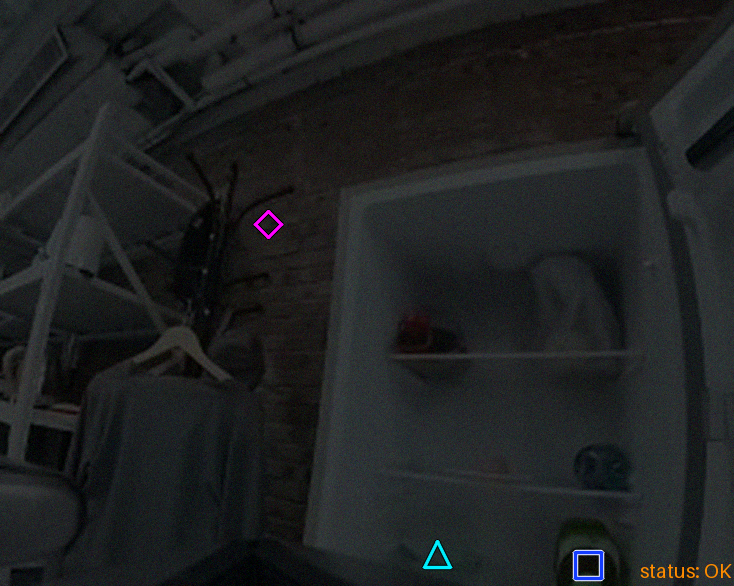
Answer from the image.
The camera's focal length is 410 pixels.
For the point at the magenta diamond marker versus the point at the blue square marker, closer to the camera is the point at the blue square marker.
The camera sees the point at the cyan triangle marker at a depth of 71.8 centimeters.
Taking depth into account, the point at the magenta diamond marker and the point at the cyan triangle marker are 126.7 centimeters apart.
